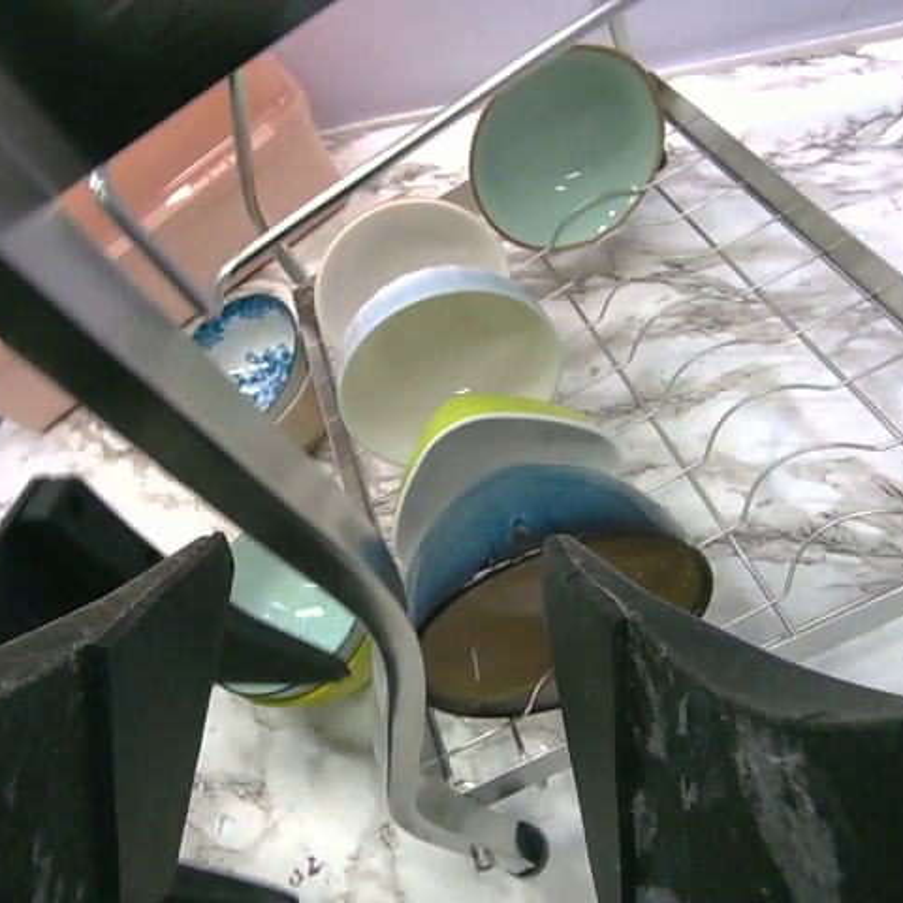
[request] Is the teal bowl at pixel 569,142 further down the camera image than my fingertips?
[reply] no
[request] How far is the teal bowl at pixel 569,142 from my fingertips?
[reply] ~38.4 cm
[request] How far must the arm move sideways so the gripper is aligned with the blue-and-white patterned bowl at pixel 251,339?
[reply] left by 11.1 cm
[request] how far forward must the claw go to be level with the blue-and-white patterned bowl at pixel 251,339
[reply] ~34.0 cm
